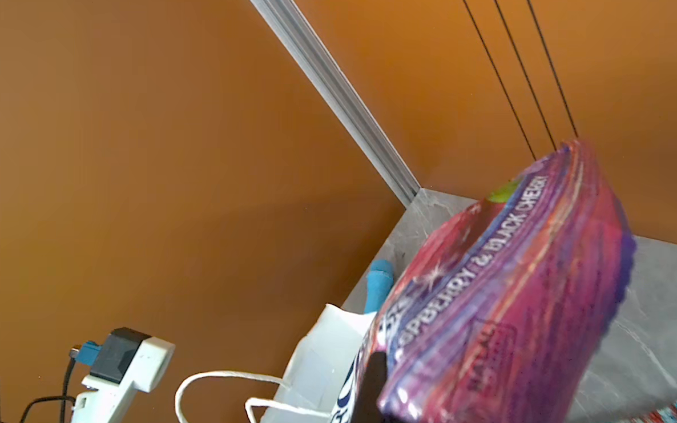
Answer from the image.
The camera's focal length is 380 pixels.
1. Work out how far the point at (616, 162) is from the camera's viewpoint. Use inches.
approximately 16.7in
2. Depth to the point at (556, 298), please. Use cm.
approximately 7.9cm
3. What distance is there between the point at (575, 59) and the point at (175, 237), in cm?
approximately 60.6cm
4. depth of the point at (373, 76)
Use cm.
approximately 63.6cm
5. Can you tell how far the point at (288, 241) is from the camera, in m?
approximately 0.757m
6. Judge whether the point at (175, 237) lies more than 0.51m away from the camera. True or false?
true
